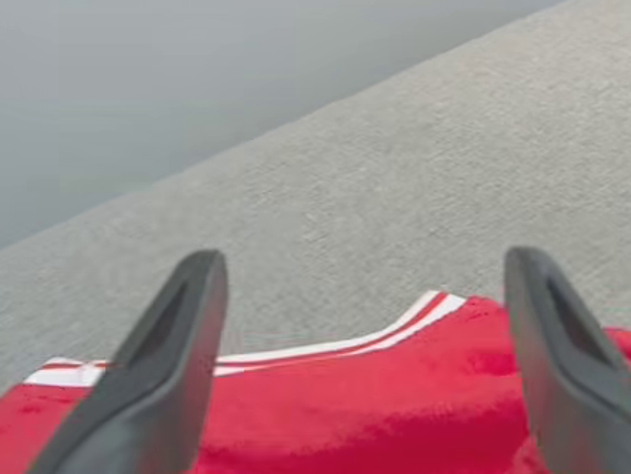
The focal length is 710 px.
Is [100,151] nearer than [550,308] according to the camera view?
No

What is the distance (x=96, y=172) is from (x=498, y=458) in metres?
0.453

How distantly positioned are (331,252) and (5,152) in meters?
0.317

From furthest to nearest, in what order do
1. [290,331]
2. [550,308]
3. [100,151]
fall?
[100,151] > [290,331] > [550,308]

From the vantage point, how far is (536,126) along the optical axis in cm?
38.7

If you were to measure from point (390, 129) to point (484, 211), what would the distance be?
92mm

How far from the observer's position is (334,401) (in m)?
0.201

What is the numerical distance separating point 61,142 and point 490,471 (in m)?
0.443

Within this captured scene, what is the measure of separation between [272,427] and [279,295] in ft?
0.344

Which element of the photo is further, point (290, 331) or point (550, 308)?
point (290, 331)

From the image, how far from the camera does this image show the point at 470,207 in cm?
33.4

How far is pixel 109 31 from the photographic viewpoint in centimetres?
51.0

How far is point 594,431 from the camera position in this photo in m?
0.074

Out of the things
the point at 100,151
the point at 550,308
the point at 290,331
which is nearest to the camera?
the point at 550,308

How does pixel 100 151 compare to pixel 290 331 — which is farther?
pixel 100 151

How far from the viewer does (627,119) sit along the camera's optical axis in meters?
0.387

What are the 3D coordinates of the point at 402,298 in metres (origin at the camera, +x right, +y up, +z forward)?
(0.036, -0.025, 0.291)

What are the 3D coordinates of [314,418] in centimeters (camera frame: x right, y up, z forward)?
(0.0, -5.1, 19.7)

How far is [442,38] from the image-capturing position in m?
0.699

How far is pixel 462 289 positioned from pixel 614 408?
22.1 centimetres

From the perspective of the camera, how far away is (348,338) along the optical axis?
0.275m

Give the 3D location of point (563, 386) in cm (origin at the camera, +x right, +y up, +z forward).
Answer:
(2.8, -1.7, 7.9)

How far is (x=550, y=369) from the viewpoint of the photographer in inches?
3.23
